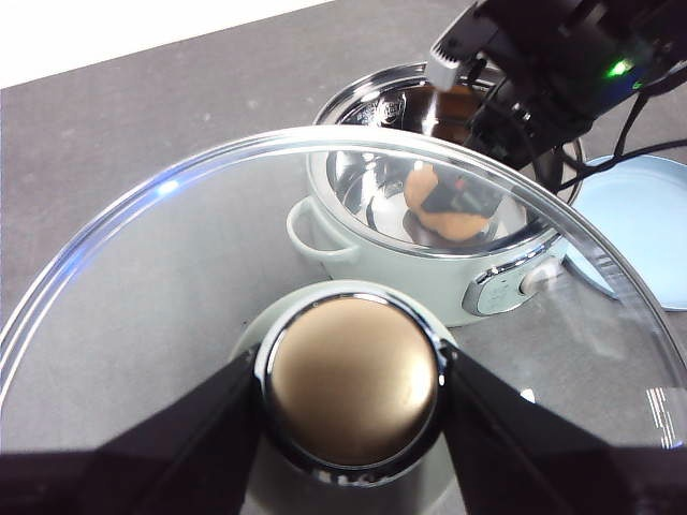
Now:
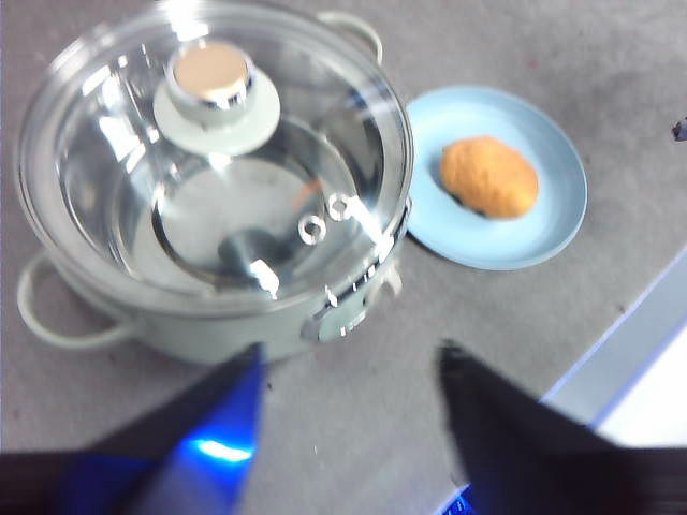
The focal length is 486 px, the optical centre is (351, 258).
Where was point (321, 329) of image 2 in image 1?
[480, 297]
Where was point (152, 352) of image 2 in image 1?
hidden
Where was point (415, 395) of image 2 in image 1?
[551, 397]
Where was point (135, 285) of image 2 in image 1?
[361, 225]
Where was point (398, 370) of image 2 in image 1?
[539, 373]
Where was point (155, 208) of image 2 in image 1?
[369, 203]
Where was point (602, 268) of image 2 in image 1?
out of view
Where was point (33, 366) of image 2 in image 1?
[262, 295]
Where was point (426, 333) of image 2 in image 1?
[571, 350]
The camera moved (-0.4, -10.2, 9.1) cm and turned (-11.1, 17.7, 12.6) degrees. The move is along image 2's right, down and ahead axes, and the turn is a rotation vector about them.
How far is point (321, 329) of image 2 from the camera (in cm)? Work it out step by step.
In image 1: (480, 297)
Lens distortion: small
With the camera's turn undone = (480, 297) rotated by (11.1, -17.7, -12.6) degrees = (323, 191)
Parallax in y = 191 - 329 = -138 px
Pixels from centre = 191 - 258 = -67 px
Depth = (focal length · move down - pixels from centre · move ahead) / parallax = (486 · (-10.2) - (-67) · 9.1) / (-138) = (-4957.2 - (-609.7)) / (-138) = -4347.5 / (-138) = 31.5 cm
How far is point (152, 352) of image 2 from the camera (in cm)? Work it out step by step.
In image 1: hidden, so can't triangulate
Depth by eye ≈ 38.8 cm
